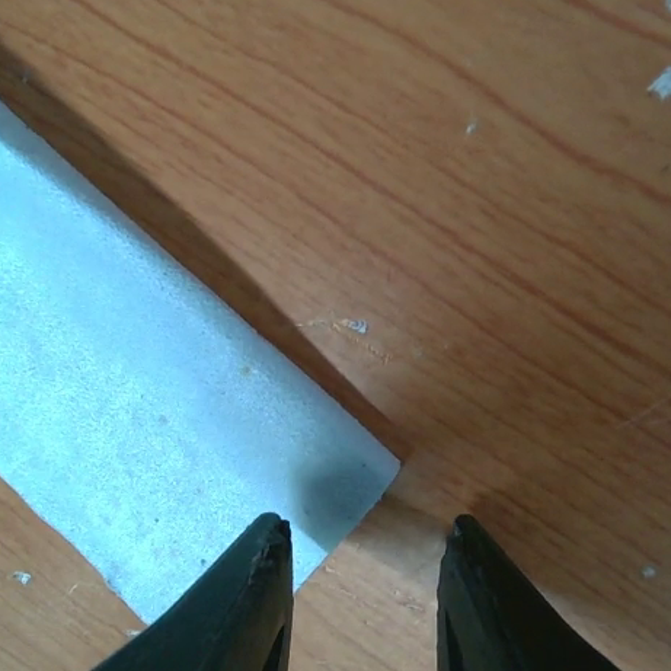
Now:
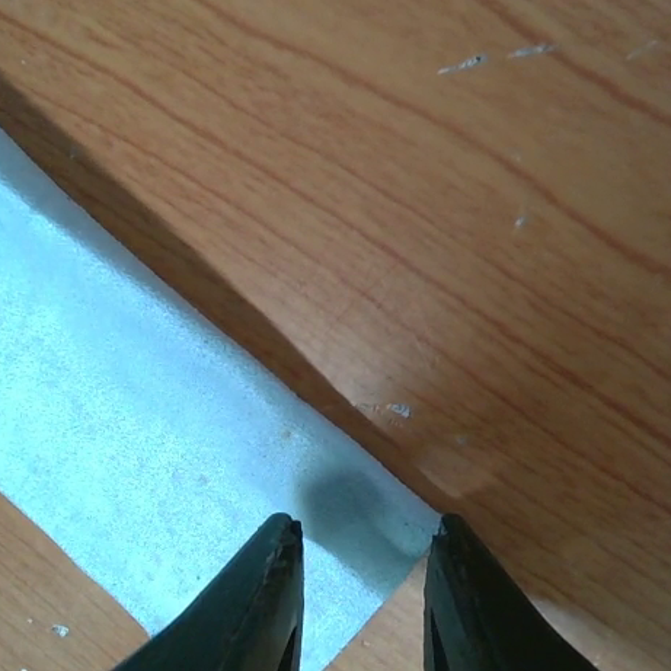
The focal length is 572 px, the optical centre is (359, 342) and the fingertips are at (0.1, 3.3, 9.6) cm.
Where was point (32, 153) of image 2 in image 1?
out of view
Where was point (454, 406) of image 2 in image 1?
[410, 319]
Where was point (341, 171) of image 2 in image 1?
[295, 83]
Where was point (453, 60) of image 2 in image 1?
out of view
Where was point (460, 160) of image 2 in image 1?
[412, 68]
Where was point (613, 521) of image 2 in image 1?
[566, 429]
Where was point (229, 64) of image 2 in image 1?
out of view
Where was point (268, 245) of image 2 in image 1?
[224, 163]
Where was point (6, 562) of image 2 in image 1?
out of view
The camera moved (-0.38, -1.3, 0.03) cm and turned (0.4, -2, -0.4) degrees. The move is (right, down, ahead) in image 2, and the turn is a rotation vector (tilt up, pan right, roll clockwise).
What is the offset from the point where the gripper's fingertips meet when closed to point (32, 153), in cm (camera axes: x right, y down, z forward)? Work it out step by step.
Same point in image 1: out of view, so can't triangulate
Estimated depth ≈ 10.7 cm
Right of the camera = (x − centre x) × depth ÷ focal length = (32 − 359) × 10.7 ÷ 572 = -6.1 cm
Down from the camera = (y − centre y) × depth ÷ focal length = (153 − 342) × 10.7 ÷ 572 = -3.5 cm
From the fingertips = (right, down, depth) − fingertips = (-6.1, -3.5, 10.7) − (0.1, 3.3, 9.6) = (-6.2, -6.8, 1.1) cm
Is that point where the fingertips would close? no
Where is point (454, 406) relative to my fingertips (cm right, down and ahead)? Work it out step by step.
Same point in image 1: (410, 319)
Lens distortion: small
Corrected for the turn = (410, 319) rotated by (-0.4, 2, 0.4) degrees = (430, 323)
Shift in y = 323 − 406 = -83 px
Pixels from centre = 323 − 342 = -19 px
Depth = (focal length × move down − pixels from centre × move ahead) ÷ shift = (572 × (-1.3) − (-19) × 0.03) ÷ (-83) = (-743.6 − (-0.57)) ÷ (-83) = -743.03 ÷ (-83) = 9.0 cm
Right of the camera = (x − centre x) × depth ÷ focal length = (454 − 359) × 9.0 ÷ 572 = 1.5 cm
Down from the camera = (y − centre y) × depth ÷ focal length = (406 − 342) × 9.0 ÷ 572 = 1.0 cm
From the fingertips = (right, down, depth) − fingertips = (1.5, 1.0, 9.0) − (0.1, 3.3, 9.6) = (1.4, -2.3, -0.6) cm
Is that point where the fingertips would close? no
